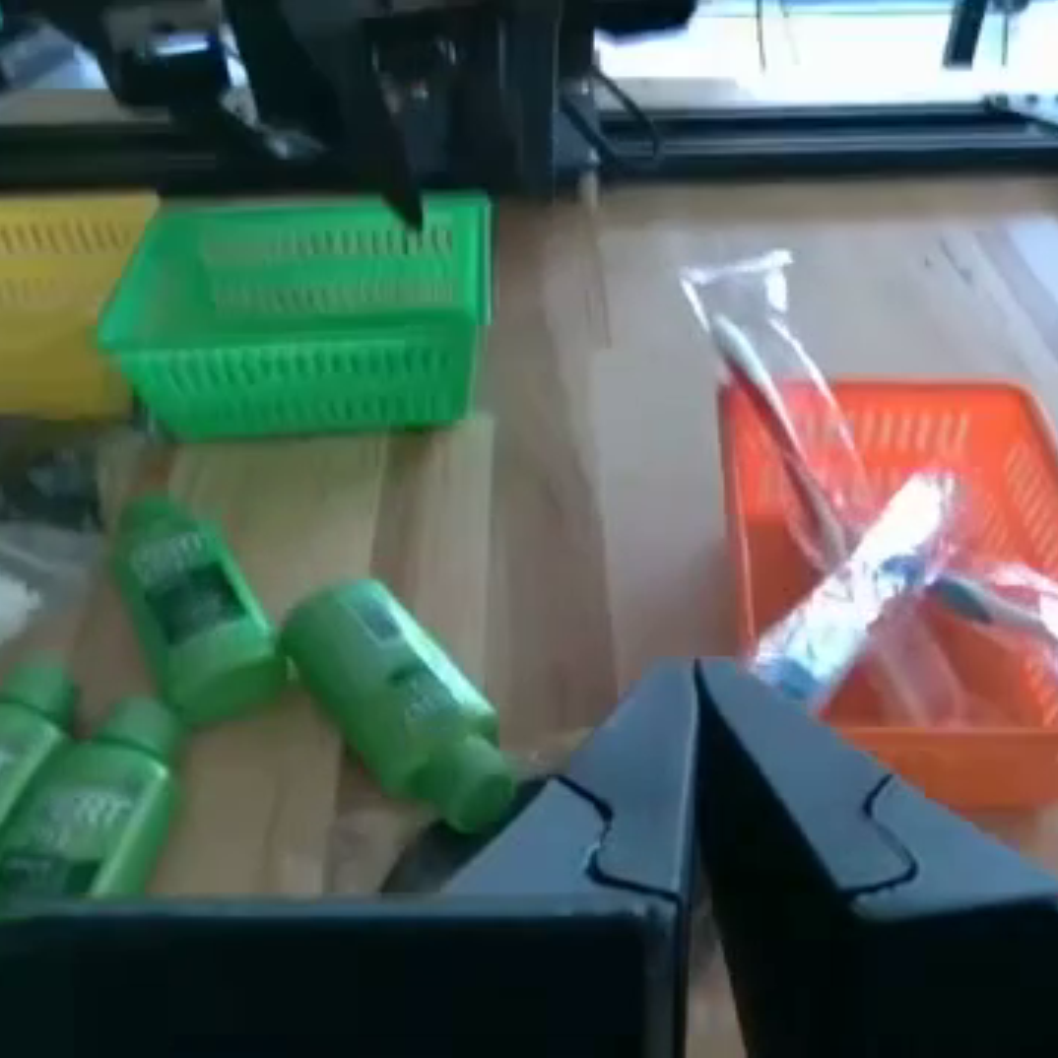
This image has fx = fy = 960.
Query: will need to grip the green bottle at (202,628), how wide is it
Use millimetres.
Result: 36
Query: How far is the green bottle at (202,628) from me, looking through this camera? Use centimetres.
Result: 30.0
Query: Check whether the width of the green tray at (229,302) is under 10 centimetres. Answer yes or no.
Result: no
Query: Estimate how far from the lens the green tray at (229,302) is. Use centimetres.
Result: 45.3
